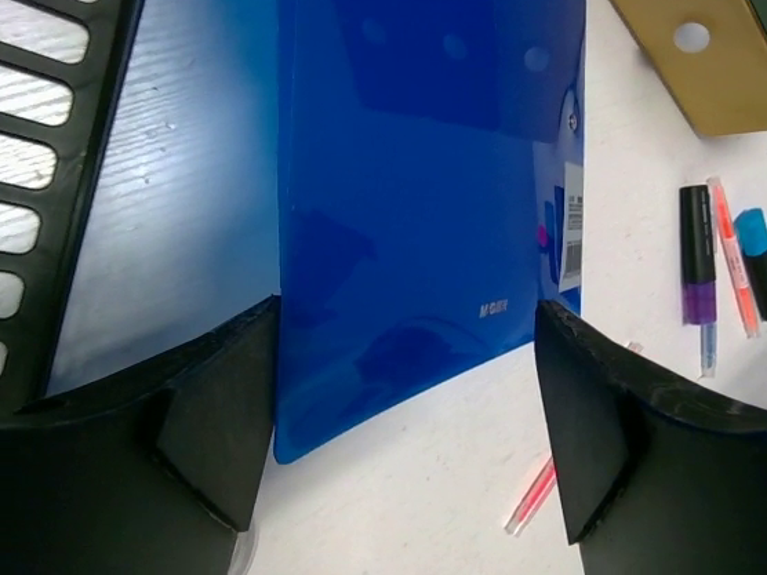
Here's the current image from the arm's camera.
Along the gripper's pointing direction, the purple marker lies ahead of the fingertips by 0.19 m.
To line the gripper up with the purple marker, it needs to move 0.20 m to the right.
